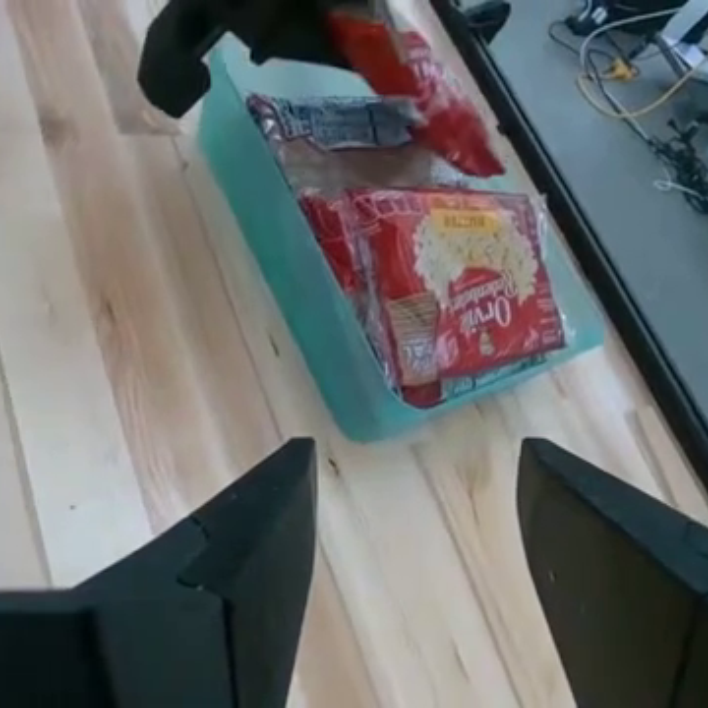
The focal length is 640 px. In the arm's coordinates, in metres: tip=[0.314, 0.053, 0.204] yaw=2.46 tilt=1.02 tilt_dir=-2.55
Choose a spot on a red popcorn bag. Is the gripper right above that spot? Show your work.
Red popcorn bag: pixel (398, 65)
Where the gripper would land: (171, 658)
Error right in the picture ≈ 0.039 m
Error up in the picture ≈ 0.248 m
Picture right, in the arm's axes = (cos(yaw), sin(yaw)) = (cos(2.46), sin(2.46)) = (-0.777, 0.630)
Picture up, in the arm's axes = (-sin(yaw), cos(yaw)) = (-0.630, -0.777)
Move = error right × picture right + error up × picture up = 0.039 × (-0.777, 0.630) + 0.248 × (-0.630, -0.777) = (-0.187, -0.168) m
Goal = tip + move = (0.314, 0.053) + (-0.187, -0.168) = (0.127, -0.115) m
Distance to move = √((-0.187)² + (-0.168)²) = 0.251 m
Lined up (within 0.02 m)? 0.251 ≥ 0.02, so no
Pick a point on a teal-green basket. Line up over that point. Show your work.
Teal-green basket: pixel (376, 415)
Where the gripper would land: (171, 658)
Error right in the picture ≈ 0.075 m
Error up in the picture ≈ 0.112 m
Picture right, in the arm's axes = (cos(yaw), sin(yaw)) = (cos(2.46), sin(2.46)) = (-0.777, 0.630)
Picture up, in the arm's axes = (-sin(yaw), cos(yaw)) = (-0.630, -0.777)
Move = error right × picture right + error up × picture up = 0.075 × (-0.777, 0.630) + 0.112 × (-0.630, -0.777) = (-0.129, -0.040) m
Goal = tip + move = (0.314, 0.053) + (-0.129, -0.040) = (0.185, 0.013) m
Distance to move = √((-0.129)² + (-0.040)²) = 0.135 m
Lined up before moving (within 0.02 m)? 0.135 ≥ 0.02, so no
